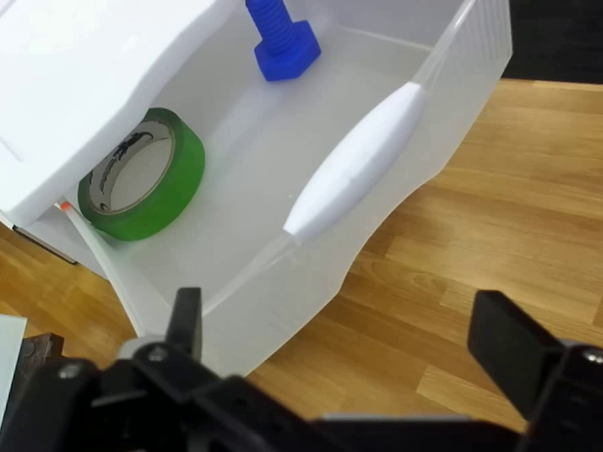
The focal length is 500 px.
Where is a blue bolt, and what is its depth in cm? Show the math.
Location: (283, 57)
Endpoints: (260, 41), (312, 31)
Apparent size = √((312 - 260)² + (41 - 31)²) = 53 px
Physical size ≈ 4.0 cm
Depth = focal length × physical size / apparent size = 500 × 4.0 / 53 = 37.7 cm
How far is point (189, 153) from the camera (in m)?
0.359
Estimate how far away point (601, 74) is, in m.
1.299
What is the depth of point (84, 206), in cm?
37.5
